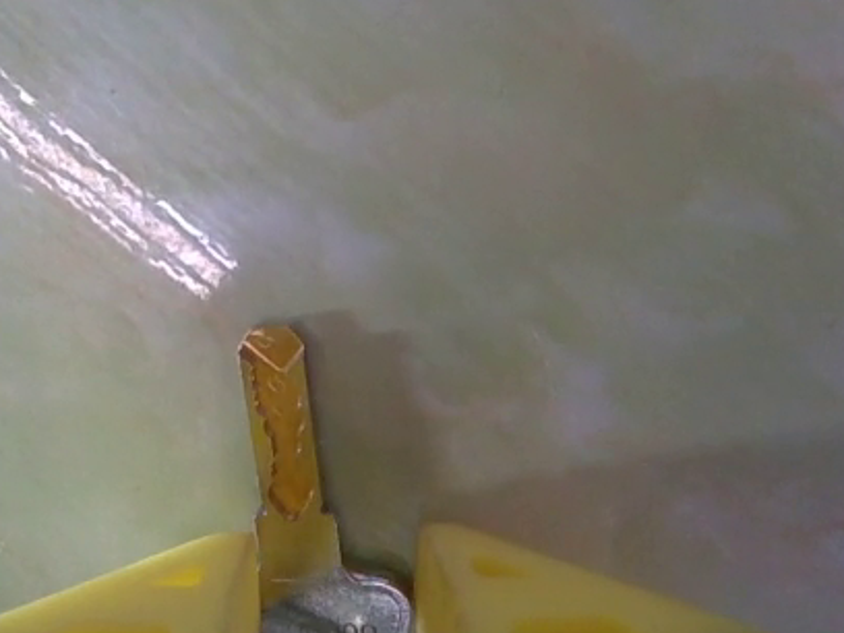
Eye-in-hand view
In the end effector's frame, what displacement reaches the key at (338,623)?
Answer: 0.0 cm right, 0.8 cm down, 0.1 cm back.
